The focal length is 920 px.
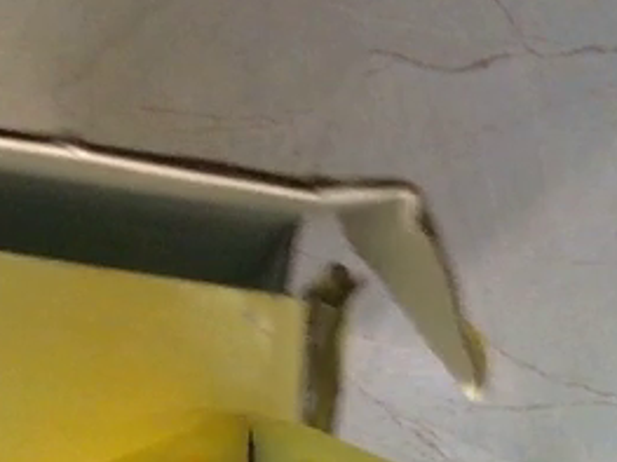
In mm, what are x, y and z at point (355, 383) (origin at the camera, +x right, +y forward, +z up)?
(11, 227, -36)

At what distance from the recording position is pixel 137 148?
21.1cm

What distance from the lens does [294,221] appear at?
214mm

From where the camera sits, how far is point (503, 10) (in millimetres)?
194

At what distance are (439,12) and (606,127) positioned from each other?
0.044m

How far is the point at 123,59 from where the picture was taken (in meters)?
0.203

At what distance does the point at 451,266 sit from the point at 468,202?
0.61 inches

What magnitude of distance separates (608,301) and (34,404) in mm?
143

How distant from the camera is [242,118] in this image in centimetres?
20.6

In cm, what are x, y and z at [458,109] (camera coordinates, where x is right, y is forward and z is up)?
(3.2, 20.2, 2.7)

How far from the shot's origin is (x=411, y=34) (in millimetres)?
197

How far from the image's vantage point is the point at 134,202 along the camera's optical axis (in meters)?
0.215

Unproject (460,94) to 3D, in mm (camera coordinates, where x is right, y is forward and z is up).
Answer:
(33, 201, 30)

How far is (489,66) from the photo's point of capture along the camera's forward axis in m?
0.199

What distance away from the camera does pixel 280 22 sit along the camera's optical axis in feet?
0.650

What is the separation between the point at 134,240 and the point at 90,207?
0.013 metres

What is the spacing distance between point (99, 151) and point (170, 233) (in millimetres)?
25
